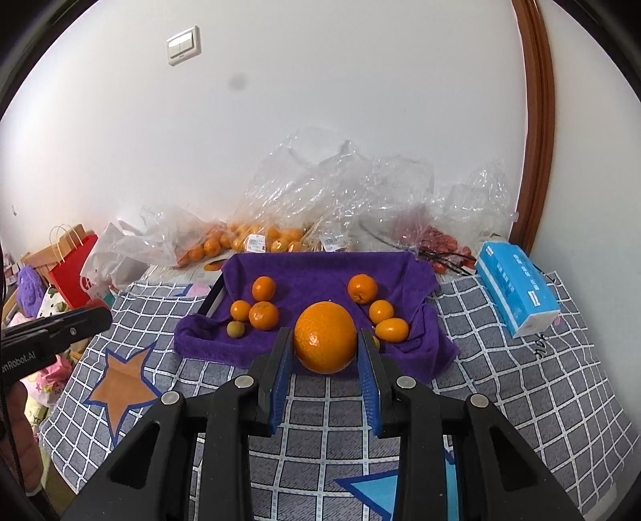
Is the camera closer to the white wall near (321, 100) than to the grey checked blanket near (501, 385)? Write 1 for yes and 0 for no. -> 0
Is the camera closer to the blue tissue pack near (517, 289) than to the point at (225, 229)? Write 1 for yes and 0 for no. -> 1
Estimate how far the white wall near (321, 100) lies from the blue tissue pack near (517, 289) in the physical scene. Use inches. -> approximately 19 in
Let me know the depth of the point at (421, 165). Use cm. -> approximately 31 cm
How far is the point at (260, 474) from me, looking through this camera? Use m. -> approximately 0.18 m
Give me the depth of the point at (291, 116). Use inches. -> approximately 17 in
